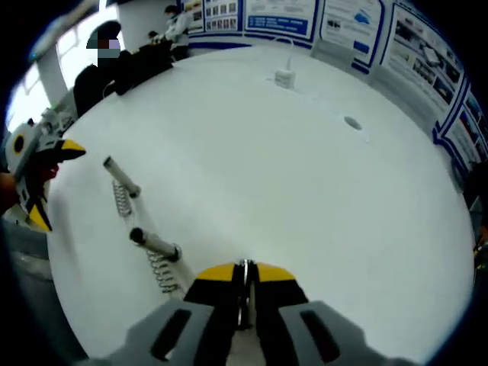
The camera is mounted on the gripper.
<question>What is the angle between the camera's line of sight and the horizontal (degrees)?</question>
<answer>57°</answer>
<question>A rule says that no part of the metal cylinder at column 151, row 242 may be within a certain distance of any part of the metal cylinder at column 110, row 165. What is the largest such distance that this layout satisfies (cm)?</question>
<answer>8 cm</answer>
